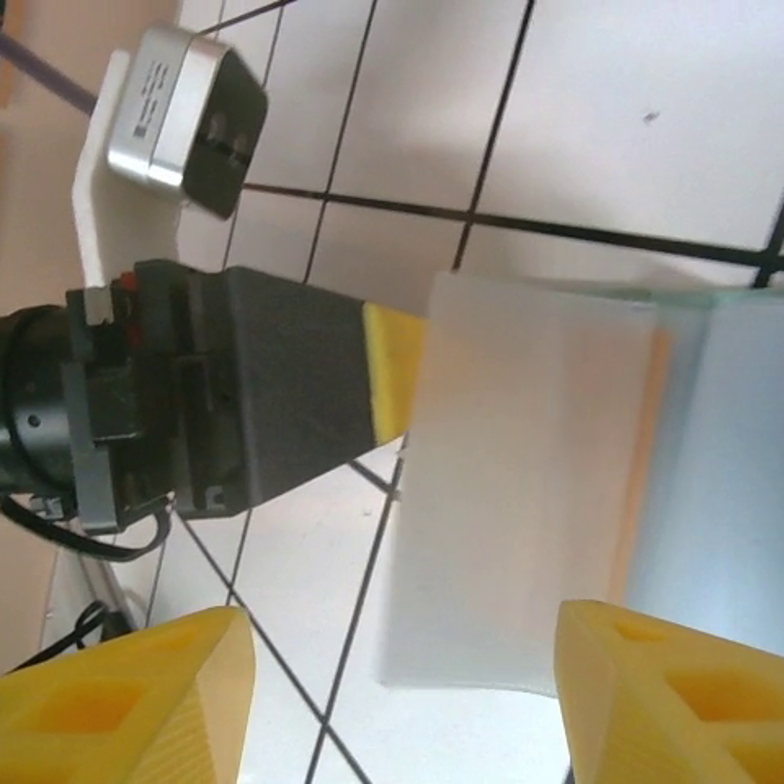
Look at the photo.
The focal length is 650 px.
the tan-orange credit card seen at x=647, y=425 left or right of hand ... right
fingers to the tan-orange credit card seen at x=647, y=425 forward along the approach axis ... 6.5 centimetres
